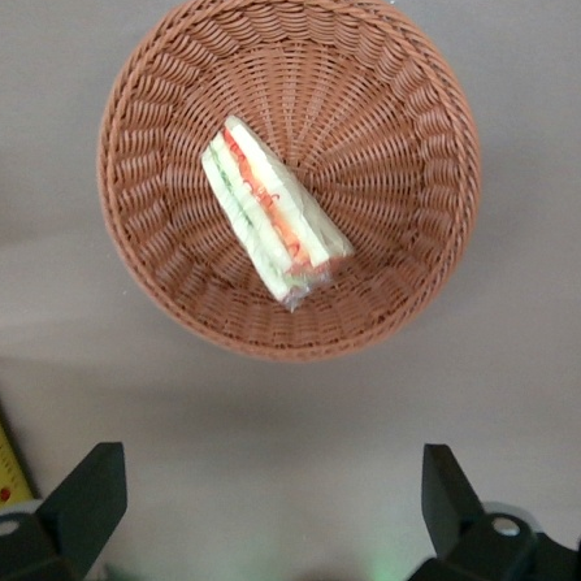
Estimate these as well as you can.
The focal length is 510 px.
how much distance between gripper fingers and the basket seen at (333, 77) 31.4 centimeters
